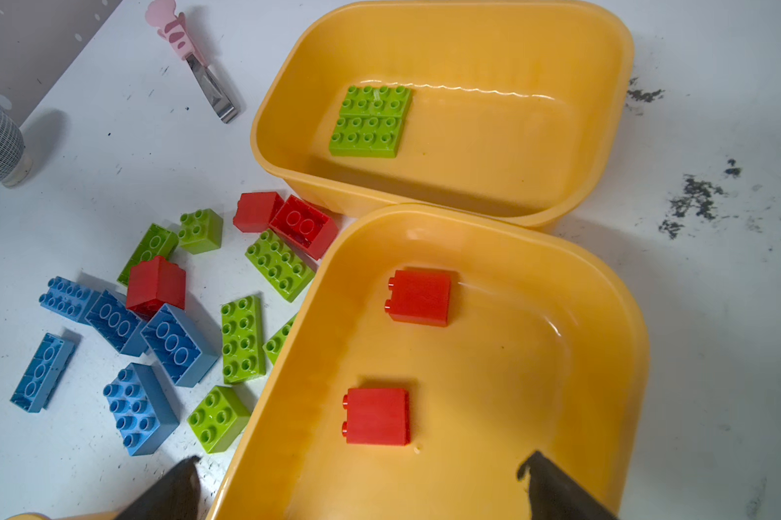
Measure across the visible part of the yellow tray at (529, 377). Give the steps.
Actual size ≈ 16.8 cm
Edge pixels: (267, 385), (626, 469)
Apparent size = √((626 - 267)² + (469 - 385)²) = 369 px
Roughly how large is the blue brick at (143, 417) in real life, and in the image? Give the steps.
Actual size ≈ 6.7 cm
Edge pixels: (119, 372), (158, 446)
Apparent size = √((158 - 119)² + (446 - 372)²) = 84 px
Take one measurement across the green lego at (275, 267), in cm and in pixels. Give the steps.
Actual size ≈ 3.1 cm
Edge pixels: (266, 278), (292, 251)
Apparent size = √((292 - 266)² + (278 - 251)²) = 37 px
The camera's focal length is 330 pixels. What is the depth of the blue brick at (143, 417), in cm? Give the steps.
Depth = focal length × actual size / apparent size = 330 × 6.7 / 84 = 26.3 cm
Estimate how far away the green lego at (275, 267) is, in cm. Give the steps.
Depth = focal length × actual size / apparent size = 330 × 3.1 / 37 = 27.6 cm
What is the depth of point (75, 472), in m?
0.283
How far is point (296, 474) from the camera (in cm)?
22.4
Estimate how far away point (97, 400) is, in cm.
30.1
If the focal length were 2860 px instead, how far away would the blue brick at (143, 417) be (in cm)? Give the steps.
Depth = focal length × actual size / apparent size = 2860 × 6.7 / 84 = 228.1 cm
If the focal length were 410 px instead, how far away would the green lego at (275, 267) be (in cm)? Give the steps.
Depth = focal length × actual size / apparent size = 410 × 3.1 / 37 = 34.4 cm
